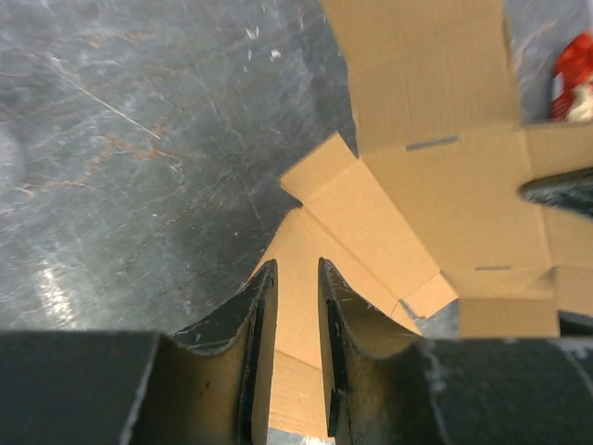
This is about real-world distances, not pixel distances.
As the crow flies, the spot at pixel (423,275) to the spot at pixel (300,23) is 25.4 cm.
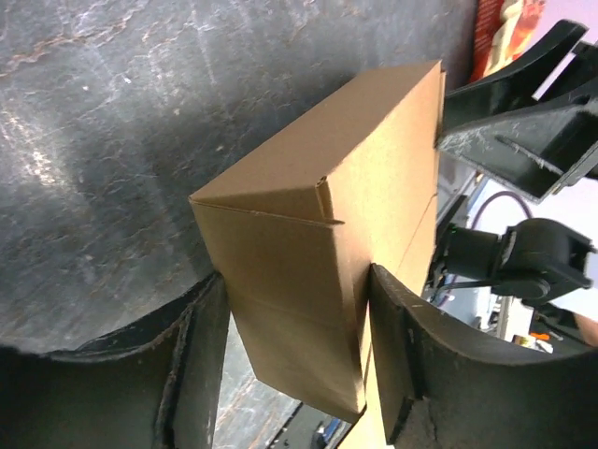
As the crow flies, the spot at pixel (502,44) to the spot at pixel (329,364) is 41.8 cm.
